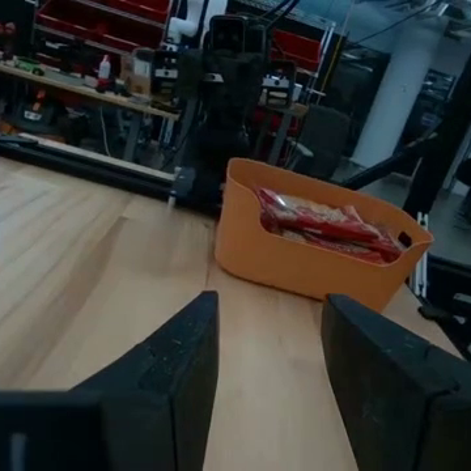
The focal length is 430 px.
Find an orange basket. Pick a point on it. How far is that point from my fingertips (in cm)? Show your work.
Where the fingertips would meet: pixel (276, 313), depth ≈ 11.0 cm
Orange basket: pixel (291, 266), depth ≈ 52.5 cm
Forward = object depth − fingertip depth = 52.5 − 11.0 = 41.5 cm
Right of the fingertips ≈ 5.7 cm
Down from the fingertips ≈ 1.4 cm
Straight-line distance = √(forward² + right² + down²) = √(41.5² + 5.7² + 1.4²) = 41.9 cm
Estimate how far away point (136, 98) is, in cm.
286.0
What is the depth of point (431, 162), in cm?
70.4
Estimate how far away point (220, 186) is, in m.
0.722
